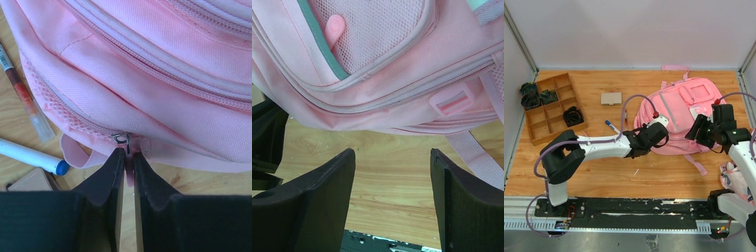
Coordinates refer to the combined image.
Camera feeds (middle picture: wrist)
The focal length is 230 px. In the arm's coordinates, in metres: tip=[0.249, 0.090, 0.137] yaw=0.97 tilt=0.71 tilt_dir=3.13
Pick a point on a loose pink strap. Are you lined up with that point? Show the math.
Loose pink strap: at (482, 162)
Spot straight below the gripper: (427, 126)
Error right in the image ≈ 0.048 m
Error up in the image ≈ -0.048 m
Image right, in the arm's axes = (cos(yaw), sin(yaw)) = (cos(0.97), sin(0.97)) = (0.565, 0.825)
Image up, in the arm's axes = (-sin(yaw), cos(yaw)) = (-0.825, 0.565)
Move = error right * image right + error up * image up = 0.048 * (0.565, 0.825) + (-0.048) * (-0.825, 0.565) = (0.067, 0.012) m
Target = tip + move = (0.249, 0.090) + (0.067, 0.012) = (0.316, 0.102) m
Distance to move = sqrt(0.067^2 + 0.012^2) = 0.068 m
Lined up (within 0.02 m)? 0.068 >= 0.02, so no
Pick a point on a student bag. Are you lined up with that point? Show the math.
Student bag: at (401, 68)
Spot straight below the gripper: (427, 126)
Error right in the image ≈ -0.007 m
Error up in the image ≈ 0.054 m
Image right, in the arm's axes = (cos(yaw), sin(yaw)) = (cos(0.97), sin(0.97)) = (0.565, 0.825)
Image up, in the arm's axes = (-sin(yaw), cos(yaw)) = (-0.825, 0.565)
Move = error right * image right + error up * image up = -0.007 * (0.565, 0.825) + 0.054 * (-0.825, 0.565) = (-0.049, 0.025) m
Target = tip + move = (0.249, 0.090) + (-0.049, 0.025) = (0.200, 0.115) m
Distance to move = sqrt((-0.049)^2 + 0.025^2) = 0.055 m
Lined up (within 0.02 m)? 0.055 >= 0.02, so no
